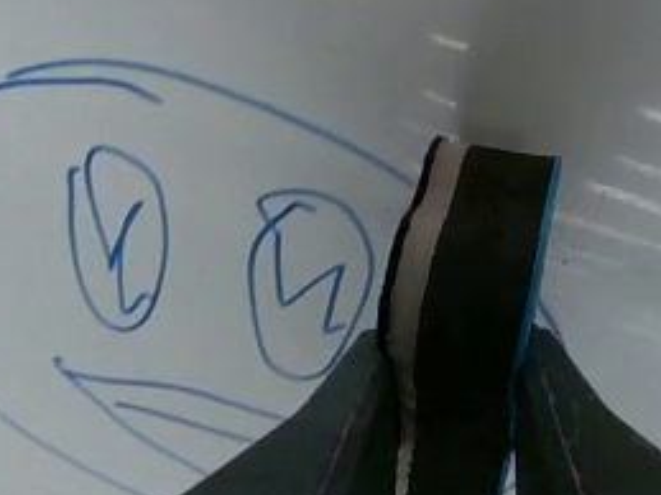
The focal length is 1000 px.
distance camera to the drawn eyes at (294, 279) - 20.7 cm
greater camera distance (pixel (606, 483), the eraser at (465, 355)) - The eraser at (465, 355)
estimated depth of pixel (75, 241) - 22.0 cm
pixel (565, 14) camera depth - 15.6 cm
camera distance pixel (636, 238) minus pixel (552, 463) - 8.4 cm
pixel (131, 1) distance from lens - 18.0 cm
camera range to pixel (557, 317) - 19.2 cm
direct distance pixel (636, 238)–the eraser at (465, 355) - 6.2 cm
